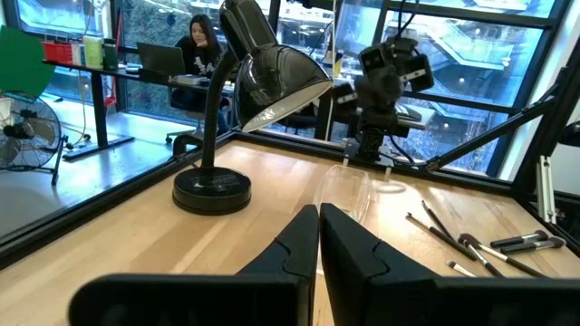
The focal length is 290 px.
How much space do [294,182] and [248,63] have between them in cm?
31.2

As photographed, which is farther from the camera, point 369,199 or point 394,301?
point 369,199

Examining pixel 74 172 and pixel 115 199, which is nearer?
pixel 115 199

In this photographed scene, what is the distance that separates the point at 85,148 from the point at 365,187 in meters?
3.128

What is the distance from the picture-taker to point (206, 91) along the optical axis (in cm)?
212.8

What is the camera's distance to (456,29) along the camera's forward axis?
9.443ft

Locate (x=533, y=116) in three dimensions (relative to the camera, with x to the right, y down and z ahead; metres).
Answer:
(0.563, -0.116, 0.680)

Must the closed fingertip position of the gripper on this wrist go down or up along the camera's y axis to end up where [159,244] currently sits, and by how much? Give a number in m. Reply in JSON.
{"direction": "down", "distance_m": 0.081}

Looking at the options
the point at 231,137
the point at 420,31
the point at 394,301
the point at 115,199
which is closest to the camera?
the point at 394,301

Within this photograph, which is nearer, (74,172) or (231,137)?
(231,137)

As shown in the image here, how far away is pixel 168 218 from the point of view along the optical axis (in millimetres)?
427

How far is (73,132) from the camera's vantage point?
2990mm

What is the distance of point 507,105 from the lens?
3.002m

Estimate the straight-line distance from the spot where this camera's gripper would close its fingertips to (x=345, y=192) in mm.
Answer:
503

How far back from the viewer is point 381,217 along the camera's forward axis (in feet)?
1.722

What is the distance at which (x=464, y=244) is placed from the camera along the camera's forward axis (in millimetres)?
477

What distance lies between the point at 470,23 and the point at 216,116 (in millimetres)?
3279

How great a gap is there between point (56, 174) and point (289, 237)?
2886 millimetres

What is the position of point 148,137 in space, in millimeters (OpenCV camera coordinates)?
(-1653, -329, 3345)

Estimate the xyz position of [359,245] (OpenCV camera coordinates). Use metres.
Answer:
(0.016, 0.019, 0.071)

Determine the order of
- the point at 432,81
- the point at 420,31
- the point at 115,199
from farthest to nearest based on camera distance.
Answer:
the point at 420,31
the point at 432,81
the point at 115,199

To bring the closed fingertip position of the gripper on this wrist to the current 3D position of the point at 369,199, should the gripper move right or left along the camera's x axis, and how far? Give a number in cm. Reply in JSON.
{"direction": "right", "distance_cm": 14.3}

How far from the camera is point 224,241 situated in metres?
0.399

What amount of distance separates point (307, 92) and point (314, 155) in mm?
444

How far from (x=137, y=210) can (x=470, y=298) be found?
477mm

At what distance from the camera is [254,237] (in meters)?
0.415

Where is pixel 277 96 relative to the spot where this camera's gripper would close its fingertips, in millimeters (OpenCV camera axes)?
(-28, -101, 238)
